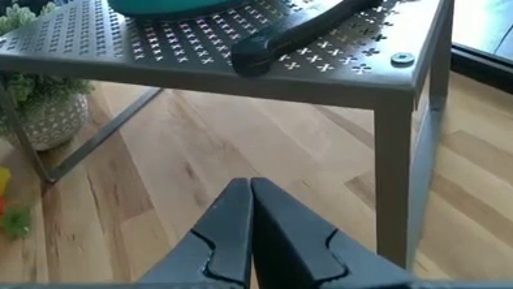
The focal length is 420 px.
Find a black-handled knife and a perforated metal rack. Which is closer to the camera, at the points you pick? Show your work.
Black-handled knife: pixel (306, 24), depth: about 21.1 cm
Perforated metal rack: pixel (361, 68), depth: about 18.2 cm
Compare the depths: 18.2 < 21.1
Closer: perforated metal rack
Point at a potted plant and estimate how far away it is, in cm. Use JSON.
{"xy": [48, 98], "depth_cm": 39.0}
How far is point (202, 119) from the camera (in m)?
0.435
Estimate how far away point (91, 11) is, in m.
0.354
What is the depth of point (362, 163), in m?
0.331
